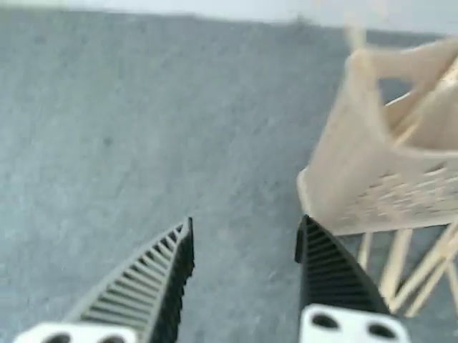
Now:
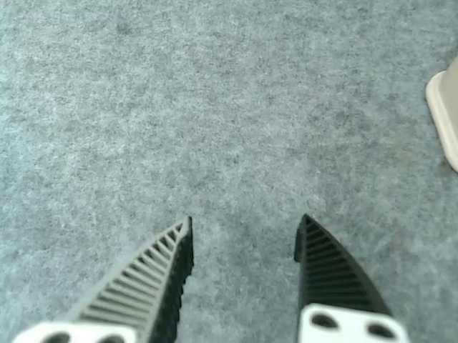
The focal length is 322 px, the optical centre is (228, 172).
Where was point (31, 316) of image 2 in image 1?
hidden
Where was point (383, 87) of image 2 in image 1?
[273, 176]
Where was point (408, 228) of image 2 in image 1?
[286, 261]
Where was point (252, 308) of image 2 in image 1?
[199, 315]
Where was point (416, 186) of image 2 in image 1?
[291, 236]
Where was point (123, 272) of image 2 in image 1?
on the gripper
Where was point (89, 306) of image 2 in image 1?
on the gripper
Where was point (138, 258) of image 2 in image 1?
on the gripper
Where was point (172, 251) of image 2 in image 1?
on the gripper
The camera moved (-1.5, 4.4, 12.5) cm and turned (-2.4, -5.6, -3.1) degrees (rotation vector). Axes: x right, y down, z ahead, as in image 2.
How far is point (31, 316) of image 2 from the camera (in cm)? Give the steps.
Same point in image 1: hidden, so can't triangulate
Estimated depth ≈ 16.5 cm
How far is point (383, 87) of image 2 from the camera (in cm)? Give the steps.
Same point in image 1: (273, 176)
Lens distortion: small
Corrected for the turn = (273, 176) rotated by (2.4, 5.6, 3.1) degrees = (306, 166)
Parallax in y = 166 − 87 = 79 px
Pixels from centre = 166 − 172 = -6 px
Depth = (focal length × move down − pixels from centre × move ahead) / parallax = (322 × 4.4 − (-6) × 12.5) / 79 = (1416.8 − (-75)) / 79 = 1491.8 / 79 = 18.9 cm
